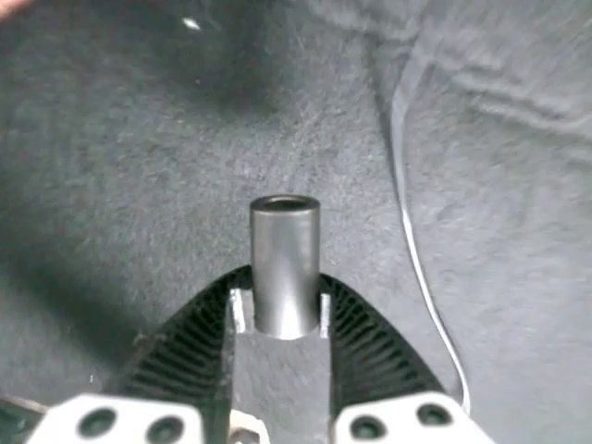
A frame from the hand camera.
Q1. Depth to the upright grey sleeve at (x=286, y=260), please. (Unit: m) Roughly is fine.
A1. Approximately 0.11m.

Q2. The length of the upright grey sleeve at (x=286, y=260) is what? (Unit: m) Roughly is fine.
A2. It comes to about 0.04m.

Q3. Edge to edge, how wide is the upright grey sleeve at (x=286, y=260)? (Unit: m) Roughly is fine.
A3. I'd say 0.02m.

